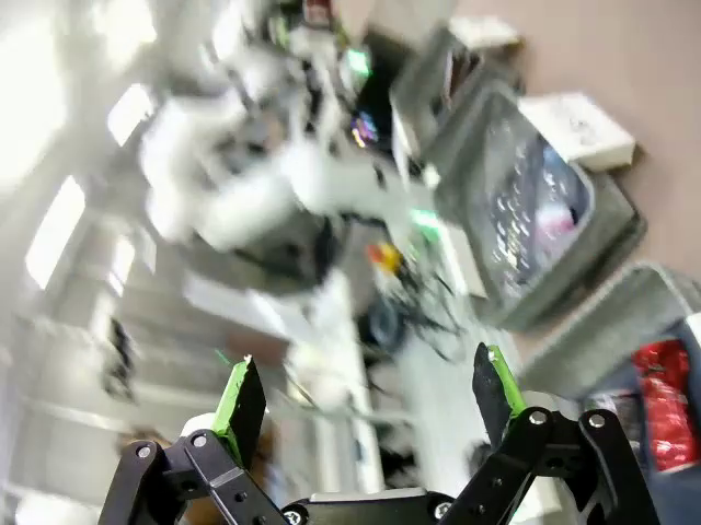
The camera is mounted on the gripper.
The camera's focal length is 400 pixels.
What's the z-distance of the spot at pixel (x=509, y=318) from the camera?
43.2 centimeters

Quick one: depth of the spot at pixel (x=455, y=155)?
60.0 centimeters

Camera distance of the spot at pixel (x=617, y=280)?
26.5 centimeters

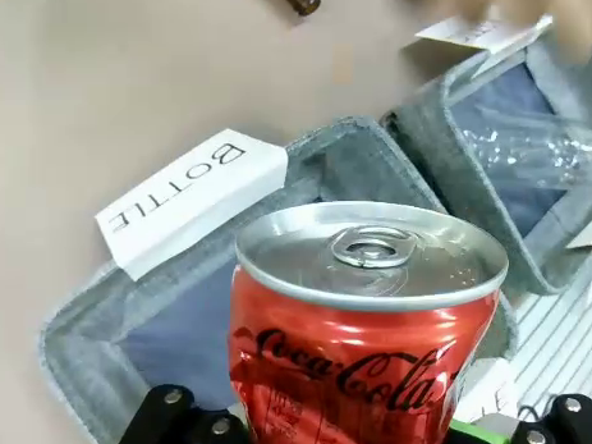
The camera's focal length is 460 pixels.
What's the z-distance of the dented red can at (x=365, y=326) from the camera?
8.2 centimeters

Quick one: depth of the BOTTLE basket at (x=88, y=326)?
29.8 centimeters

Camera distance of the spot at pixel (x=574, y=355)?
57.5 centimeters

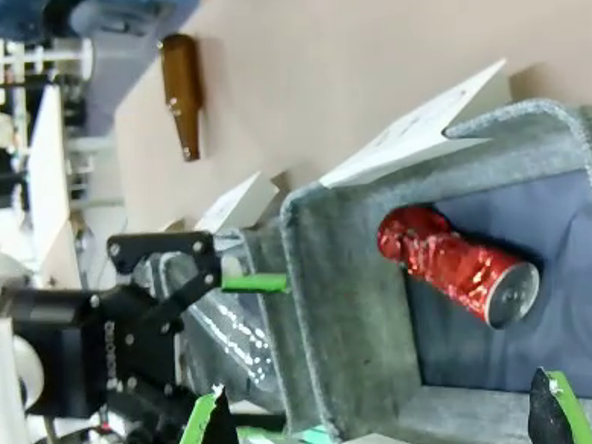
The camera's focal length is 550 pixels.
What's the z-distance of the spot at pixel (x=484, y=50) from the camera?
36.5 centimeters

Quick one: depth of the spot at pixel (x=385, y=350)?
47.7 centimeters

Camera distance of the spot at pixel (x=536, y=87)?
33.1 centimeters

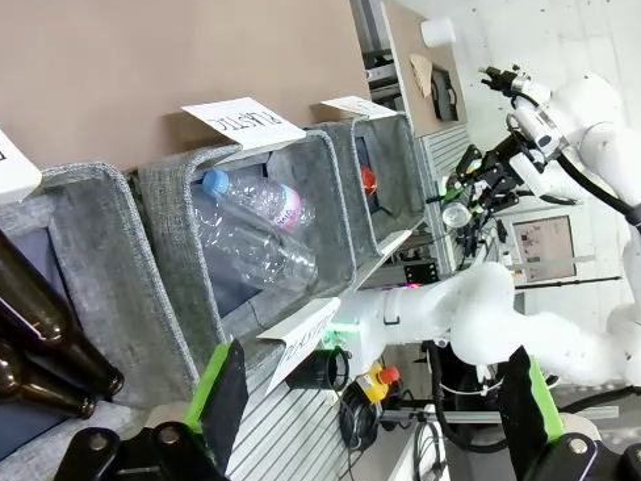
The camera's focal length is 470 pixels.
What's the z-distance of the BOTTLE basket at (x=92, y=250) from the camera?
36.8 centimeters

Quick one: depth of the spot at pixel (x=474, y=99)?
286.7 centimeters

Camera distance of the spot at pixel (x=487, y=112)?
285.3 centimeters

